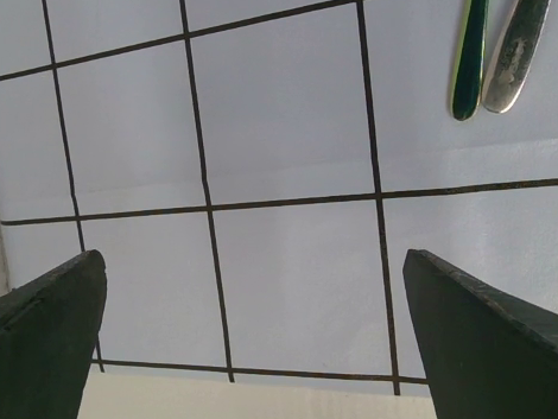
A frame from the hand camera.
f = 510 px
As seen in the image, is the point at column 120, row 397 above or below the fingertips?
In the image, the point at column 120, row 397 is below the fingertips.
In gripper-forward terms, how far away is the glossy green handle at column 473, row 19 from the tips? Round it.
Something like 10 cm.
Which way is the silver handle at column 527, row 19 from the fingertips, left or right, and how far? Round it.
Probably 10 cm to the right.
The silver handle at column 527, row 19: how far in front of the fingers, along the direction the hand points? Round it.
Still 9 cm.
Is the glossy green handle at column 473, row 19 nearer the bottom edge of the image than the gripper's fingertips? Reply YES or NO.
NO.
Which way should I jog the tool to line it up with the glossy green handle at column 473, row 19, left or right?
Pretty sure it's right.
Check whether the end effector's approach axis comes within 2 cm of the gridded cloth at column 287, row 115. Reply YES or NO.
NO
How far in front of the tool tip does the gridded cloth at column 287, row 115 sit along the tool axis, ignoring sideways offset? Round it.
Looks like 9 cm.
